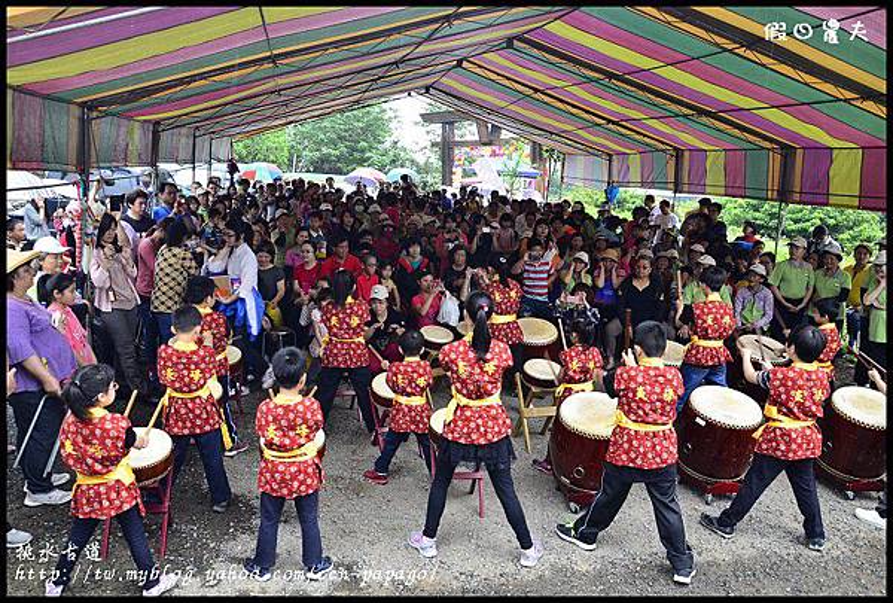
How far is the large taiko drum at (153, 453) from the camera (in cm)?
319.3
